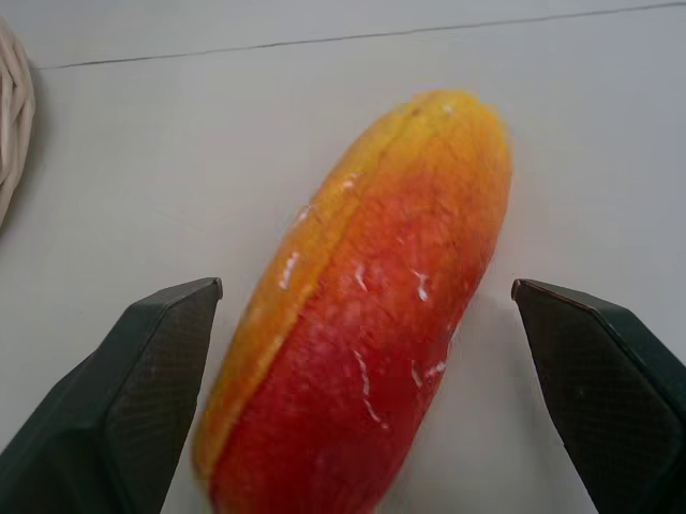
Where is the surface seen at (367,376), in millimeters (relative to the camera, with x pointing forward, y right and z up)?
(76, 5, -22)

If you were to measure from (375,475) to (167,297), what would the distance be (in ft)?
0.165

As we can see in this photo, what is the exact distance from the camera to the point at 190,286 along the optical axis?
0.279 ft

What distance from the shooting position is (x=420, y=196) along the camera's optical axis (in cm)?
8.8

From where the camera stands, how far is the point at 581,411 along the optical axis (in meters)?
0.073

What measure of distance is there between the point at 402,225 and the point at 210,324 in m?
0.043

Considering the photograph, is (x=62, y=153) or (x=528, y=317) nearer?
(x=528, y=317)

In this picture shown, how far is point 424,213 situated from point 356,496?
5.6 centimetres

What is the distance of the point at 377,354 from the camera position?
3.02 inches

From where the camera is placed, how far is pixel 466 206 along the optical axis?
0.305 ft

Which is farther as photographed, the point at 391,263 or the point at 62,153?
the point at 62,153

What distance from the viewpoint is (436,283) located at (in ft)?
0.277

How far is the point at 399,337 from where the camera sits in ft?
0.258

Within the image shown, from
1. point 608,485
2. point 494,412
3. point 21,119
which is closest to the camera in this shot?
point 608,485

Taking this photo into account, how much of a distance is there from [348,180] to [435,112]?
28 mm

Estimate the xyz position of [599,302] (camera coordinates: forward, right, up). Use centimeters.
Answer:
(7.6, 4.8, -0.9)

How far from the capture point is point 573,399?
75 mm

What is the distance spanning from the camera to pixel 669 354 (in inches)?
2.48

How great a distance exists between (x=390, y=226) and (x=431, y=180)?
1.5cm

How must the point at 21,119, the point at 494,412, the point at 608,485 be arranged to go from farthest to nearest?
the point at 21,119 → the point at 494,412 → the point at 608,485

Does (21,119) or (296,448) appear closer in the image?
(296,448)

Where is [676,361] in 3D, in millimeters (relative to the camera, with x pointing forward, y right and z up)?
(62, 50, -16)

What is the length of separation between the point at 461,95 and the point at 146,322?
0.288ft
